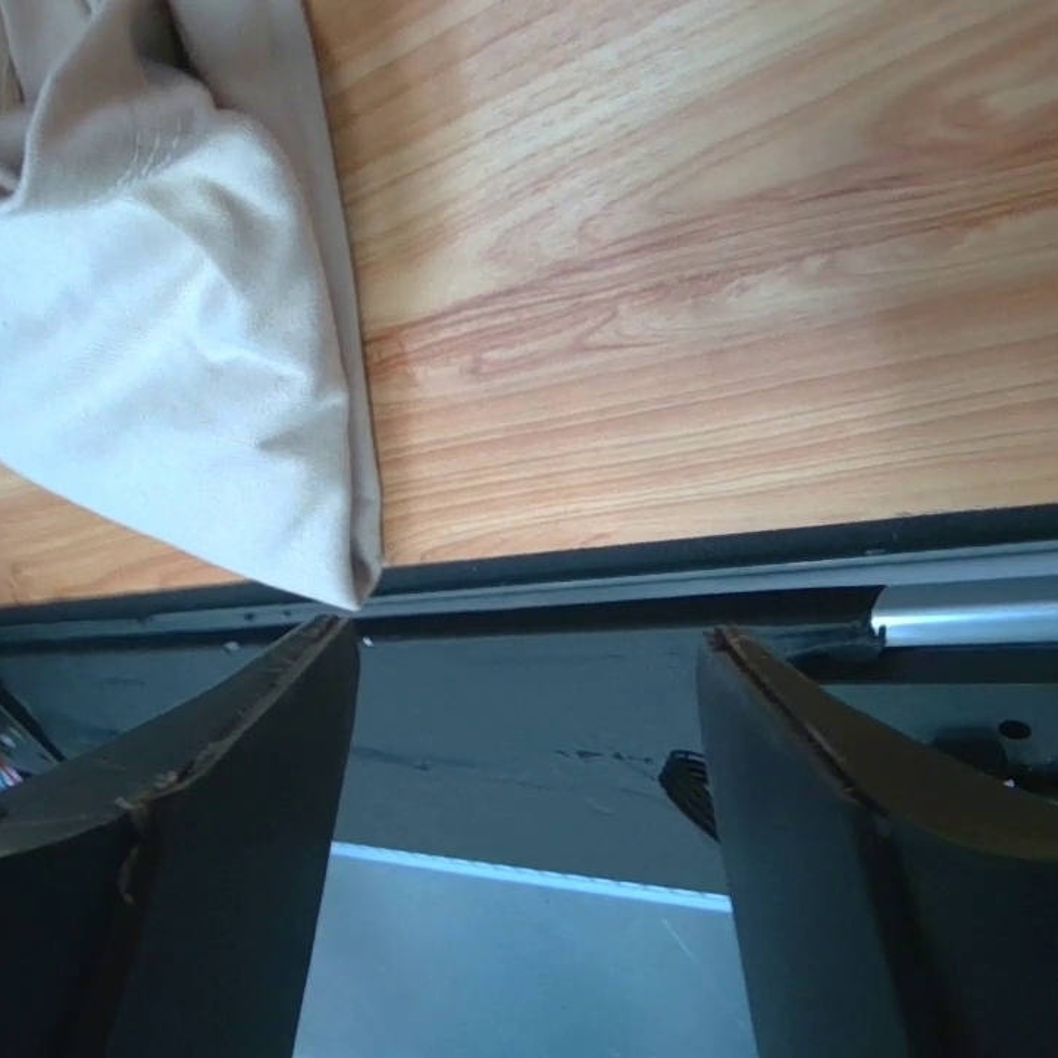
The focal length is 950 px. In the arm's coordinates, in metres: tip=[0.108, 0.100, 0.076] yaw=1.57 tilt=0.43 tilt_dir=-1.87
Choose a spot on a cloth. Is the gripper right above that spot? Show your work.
Cloth: at (58, 252)
Going straight down, the gripper lands at: (659, 394)
Offset right in the picture: about -0.130 m
Offset up in the picture: about 0.020 m
Picture right, in the arm's axes = (cos(yaw), sin(yaw)) = (cos(1.57), sin(1.57)) = (0.001, 1.000)
Picture up, in the arm's axes = (-sin(yaw), cos(yaw)) = (-1.000, 0.001)
Move = offset right * picture right + offset up * picture up = -0.130 * (0.001, 1.000) + 0.020 * (-1.000, 0.001) = (-0.020, -0.130) m
Goal = tip + move = (0.108, 0.100) + (-0.020, -0.130) = (0.088, -0.030) m
Length of the move = sqrt((-0.020)^2 + (-0.130)^2) = 0.132 m
Lined up (within 0.02 m)? 0.132 >= 0.02, so no
